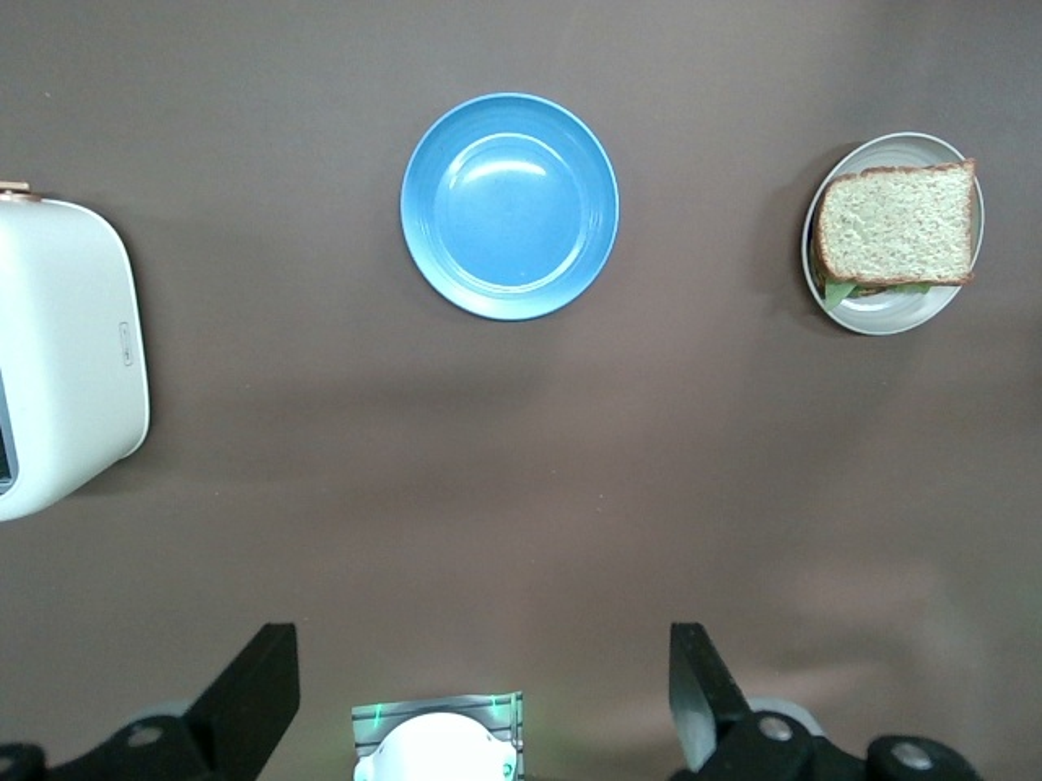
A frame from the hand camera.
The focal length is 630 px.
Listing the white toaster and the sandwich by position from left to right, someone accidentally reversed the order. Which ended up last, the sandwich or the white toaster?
The white toaster
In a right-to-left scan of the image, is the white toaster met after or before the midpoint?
After
